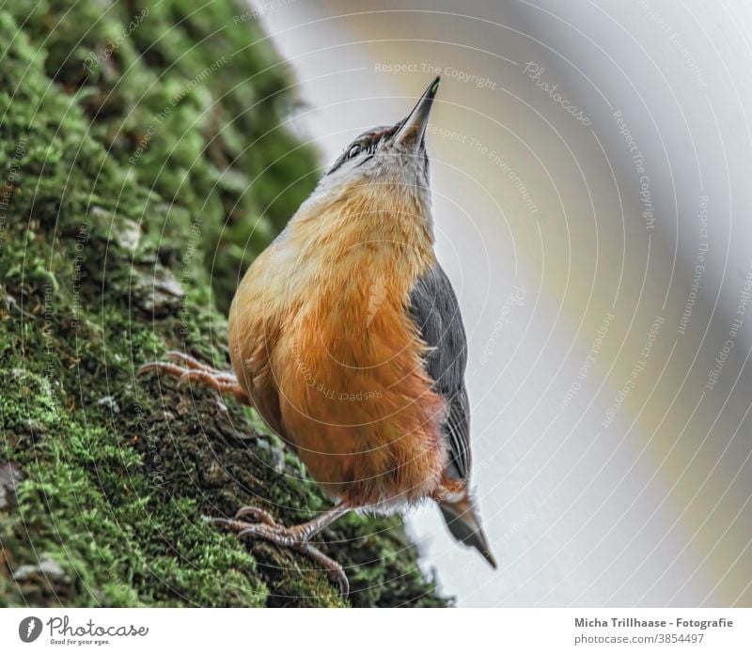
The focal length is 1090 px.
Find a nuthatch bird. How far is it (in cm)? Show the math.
Location: (355, 345)
Endpoints: (344, 593), (359, 138)
Span in the image = √((359 − 344)² + (593 − 138)²) = 455 px
Actual span ≈ 11.0 cm
Distance from the camera = focal length × actual span ÷ span in the image = 1090 × 11.0 ÷ 455 = 26.4 cm
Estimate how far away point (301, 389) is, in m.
0.257
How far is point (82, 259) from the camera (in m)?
0.274
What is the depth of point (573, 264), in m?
0.289
